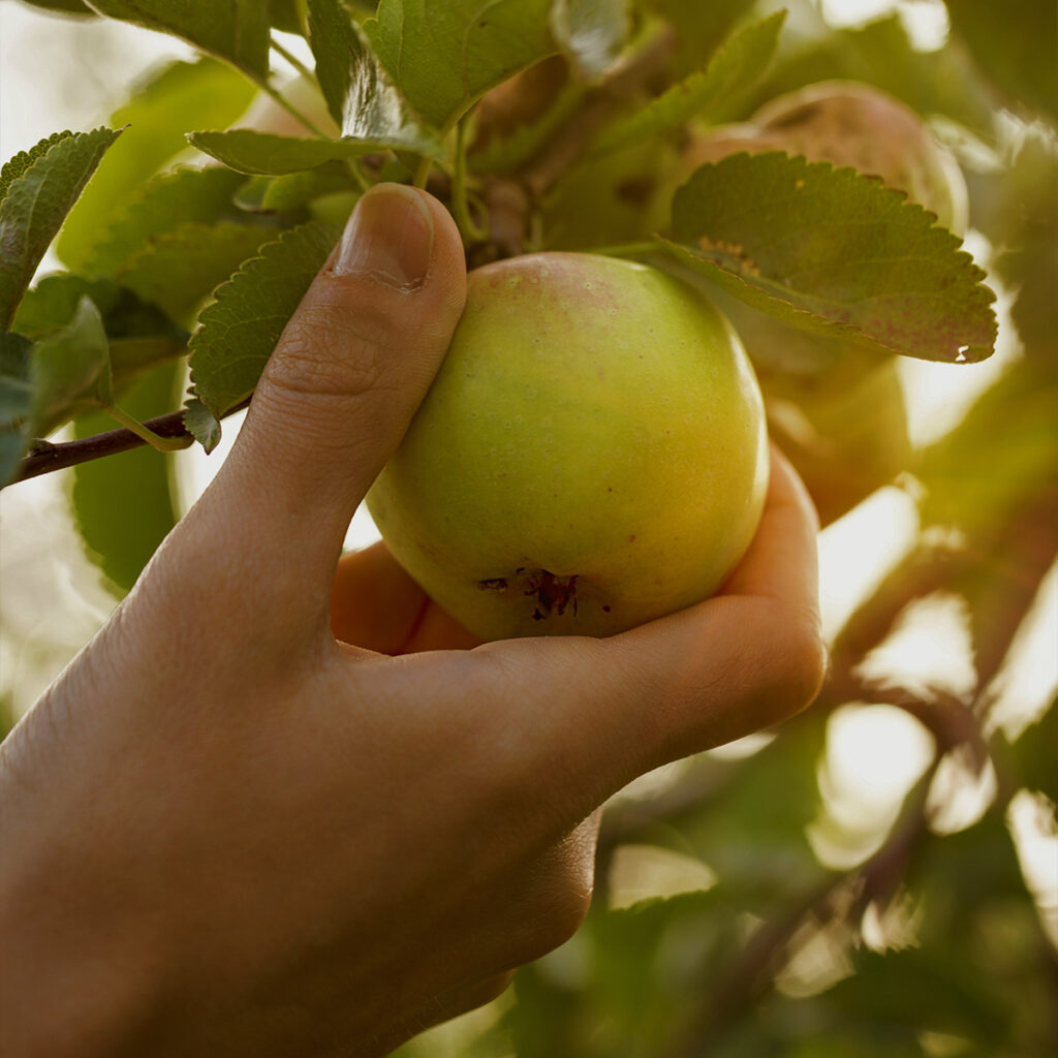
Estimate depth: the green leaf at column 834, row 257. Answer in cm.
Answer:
26.2 cm.
